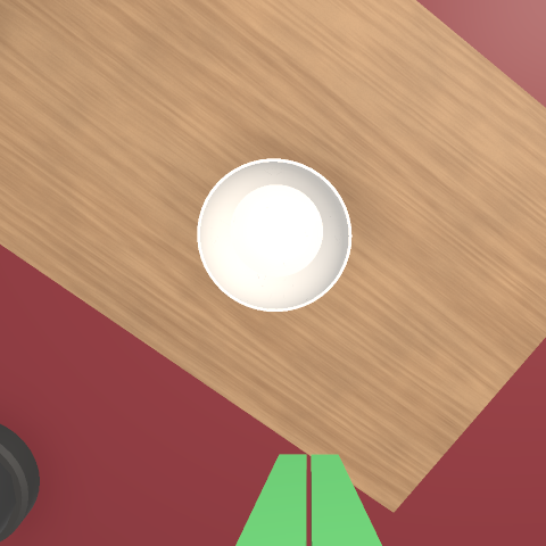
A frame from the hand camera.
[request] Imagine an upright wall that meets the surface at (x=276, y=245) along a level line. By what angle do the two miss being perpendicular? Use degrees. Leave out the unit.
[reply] 0
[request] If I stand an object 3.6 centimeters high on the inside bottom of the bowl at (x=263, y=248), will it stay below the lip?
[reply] Nope.
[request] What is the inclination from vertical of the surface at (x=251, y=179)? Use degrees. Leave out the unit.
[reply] 38
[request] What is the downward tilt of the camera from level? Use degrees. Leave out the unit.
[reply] 78
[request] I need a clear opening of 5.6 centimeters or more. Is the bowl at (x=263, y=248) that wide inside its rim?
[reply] Yep.
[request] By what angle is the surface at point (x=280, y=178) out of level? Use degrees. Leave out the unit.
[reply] 49
